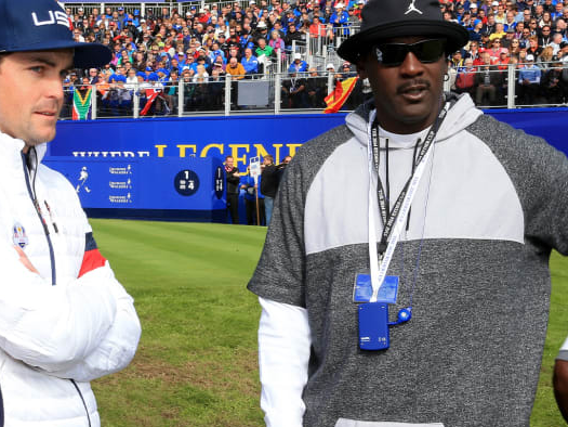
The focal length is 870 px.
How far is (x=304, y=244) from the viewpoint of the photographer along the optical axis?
9.35ft

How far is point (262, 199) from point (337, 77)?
4.17m

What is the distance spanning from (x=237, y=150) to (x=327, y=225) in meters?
24.7

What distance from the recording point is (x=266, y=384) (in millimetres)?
2792

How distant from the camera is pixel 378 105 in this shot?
290 centimetres

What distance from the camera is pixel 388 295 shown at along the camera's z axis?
2.61 metres

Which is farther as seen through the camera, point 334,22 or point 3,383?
point 334,22

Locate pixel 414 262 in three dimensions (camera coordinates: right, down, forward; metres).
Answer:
(0.40, 0.15, 2.65)

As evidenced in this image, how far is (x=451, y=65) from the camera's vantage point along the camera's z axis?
2360 cm

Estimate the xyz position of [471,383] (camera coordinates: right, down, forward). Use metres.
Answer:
(0.55, 0.50, 2.60)

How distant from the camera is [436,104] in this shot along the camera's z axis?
2851 mm

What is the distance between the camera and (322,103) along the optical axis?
25.6 m

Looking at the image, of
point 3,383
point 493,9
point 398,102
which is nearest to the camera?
point 3,383

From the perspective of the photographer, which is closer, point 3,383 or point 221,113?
point 3,383

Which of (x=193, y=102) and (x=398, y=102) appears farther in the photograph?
(x=193, y=102)

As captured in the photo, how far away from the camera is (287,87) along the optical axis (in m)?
26.5

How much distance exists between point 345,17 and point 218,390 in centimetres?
2639

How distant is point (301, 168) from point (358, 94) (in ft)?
72.8

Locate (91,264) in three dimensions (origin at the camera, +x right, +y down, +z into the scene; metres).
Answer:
(-0.61, 0.16, 2.74)

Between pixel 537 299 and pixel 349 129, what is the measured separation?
82 cm

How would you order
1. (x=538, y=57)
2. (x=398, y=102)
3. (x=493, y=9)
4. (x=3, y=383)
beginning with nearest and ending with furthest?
(x=3, y=383) < (x=398, y=102) < (x=538, y=57) < (x=493, y=9)

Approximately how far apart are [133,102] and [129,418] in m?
22.4

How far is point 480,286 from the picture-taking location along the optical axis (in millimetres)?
2623
